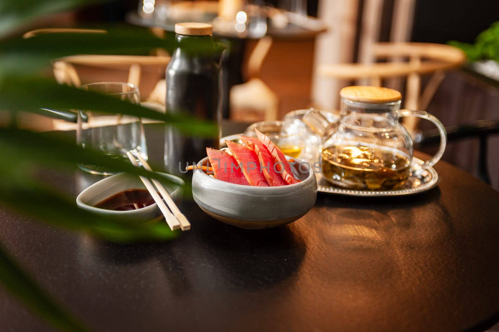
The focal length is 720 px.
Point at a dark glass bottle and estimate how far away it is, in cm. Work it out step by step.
Location: (191, 93)
Edges: (181, 174), (199, 24)
Size in the image = √((199 - 181)² + (174 - 24)²) = 151 px
Real size ≈ 18.4 cm
Distance = focal length × real size / size in the image = 720 × 18.4 / 151 = 87.7 cm
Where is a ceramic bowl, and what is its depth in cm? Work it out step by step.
Location: (254, 200)
Edges: (194, 198), (315, 202)
Size in the image = √((315 - 194)² + (202 - 198)²) = 121 px
Real size ≈ 12.6 cm
Distance = focal length × real size / size in the image = 720 × 12.6 / 121 = 75.0 cm
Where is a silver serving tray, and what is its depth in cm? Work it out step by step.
Location: (407, 188)
Edges: (221, 146), (434, 187)
Size in the image = √((434 - 221)² + (187 - 146)²) = 217 px
Real size ≈ 27.0 cm
Distance = focal length × real size / size in the image = 720 × 27.0 / 217 = 89.6 cm
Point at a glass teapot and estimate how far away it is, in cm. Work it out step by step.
Location: (370, 140)
Edges: (303, 120), (443, 153)
Size in the image = √((443 - 303)² + (153 - 120)²) = 144 px
Real size ≈ 18.0 cm
Distance = focal length × real size / size in the image = 720 × 18.0 / 144 = 90.0 cm
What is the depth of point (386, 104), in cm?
86.5
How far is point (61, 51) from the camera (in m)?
0.46
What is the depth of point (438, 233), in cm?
79.5
